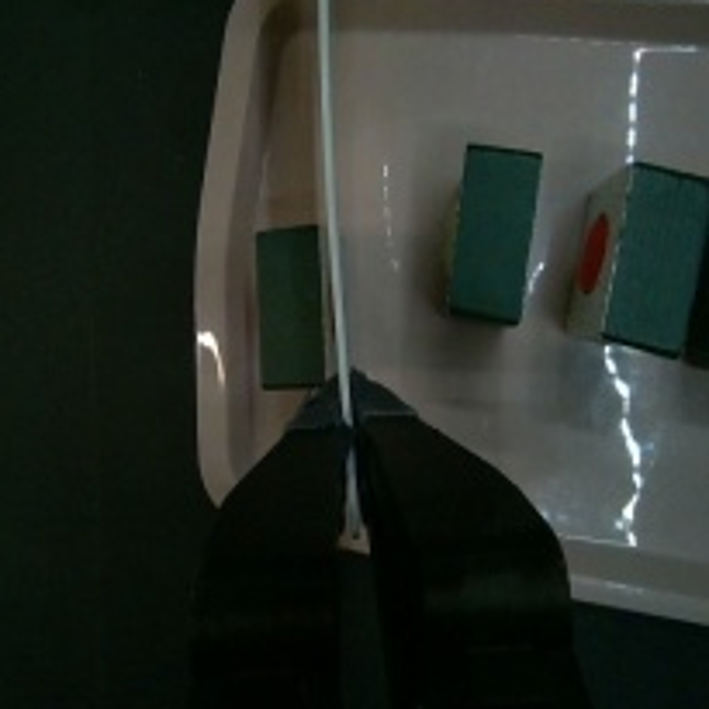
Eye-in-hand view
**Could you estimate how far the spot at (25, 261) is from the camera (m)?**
About 0.200m.

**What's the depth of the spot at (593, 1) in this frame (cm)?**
Approximately 17.0cm.

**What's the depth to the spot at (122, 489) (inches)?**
Estimated at 7.7in.

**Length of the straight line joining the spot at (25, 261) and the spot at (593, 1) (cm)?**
Approximately 21.0cm.

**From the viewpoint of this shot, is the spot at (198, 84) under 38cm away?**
Yes.

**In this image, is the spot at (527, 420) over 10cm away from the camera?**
Yes.

